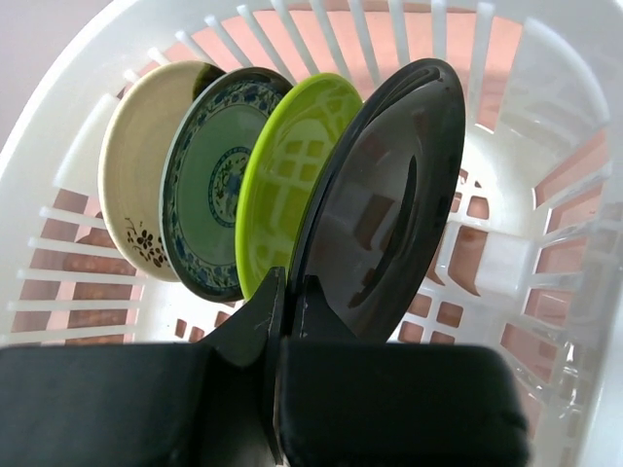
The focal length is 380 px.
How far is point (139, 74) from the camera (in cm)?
24.6
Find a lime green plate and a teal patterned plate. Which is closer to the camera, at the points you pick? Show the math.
Lime green plate: at (297, 140), depth ≈ 19.5 cm
Teal patterned plate: at (219, 130), depth ≈ 22.3 cm
Compare the depths: 19.5 < 22.3
Closer to the camera: lime green plate
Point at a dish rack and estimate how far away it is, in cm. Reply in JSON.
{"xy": [522, 282], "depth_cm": 21.5}
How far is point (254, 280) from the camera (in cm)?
18.6
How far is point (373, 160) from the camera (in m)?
0.156
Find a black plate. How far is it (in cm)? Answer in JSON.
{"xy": [373, 226], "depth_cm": 17.5}
